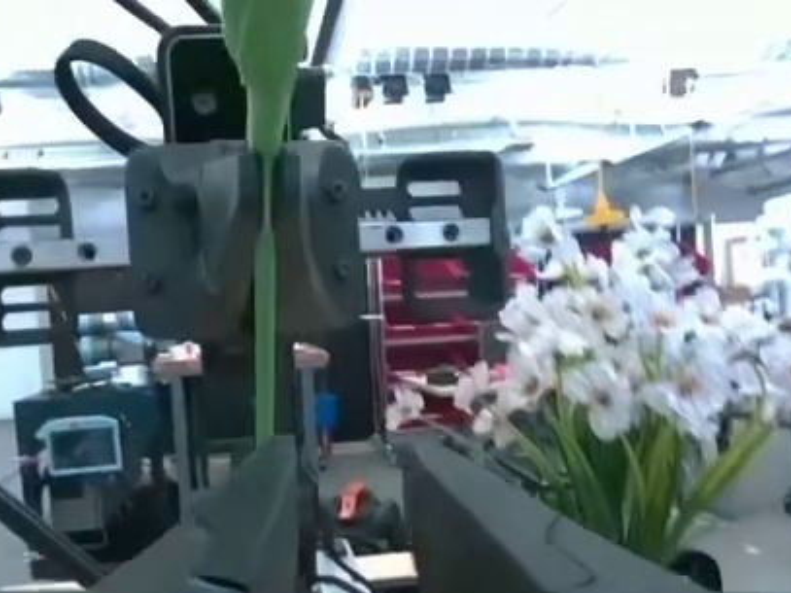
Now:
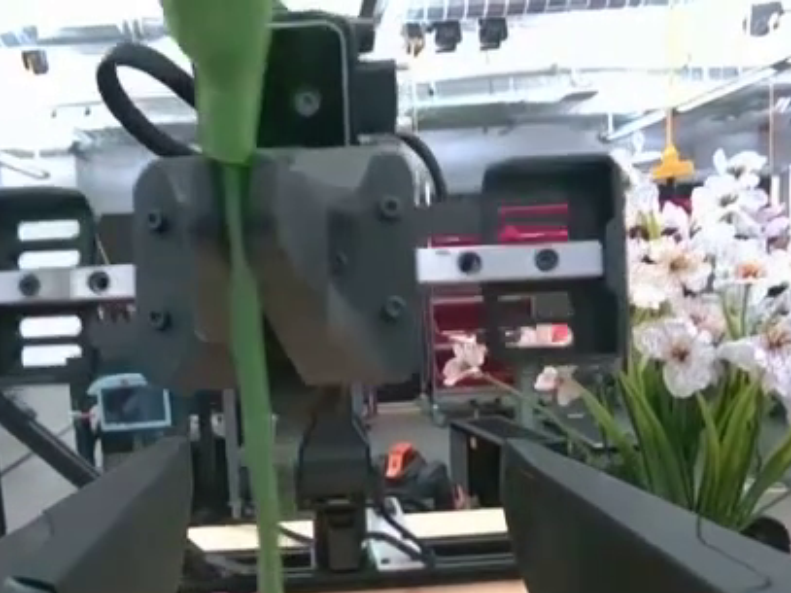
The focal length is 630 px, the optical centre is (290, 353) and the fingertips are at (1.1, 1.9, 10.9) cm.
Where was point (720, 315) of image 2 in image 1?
[638, 362]
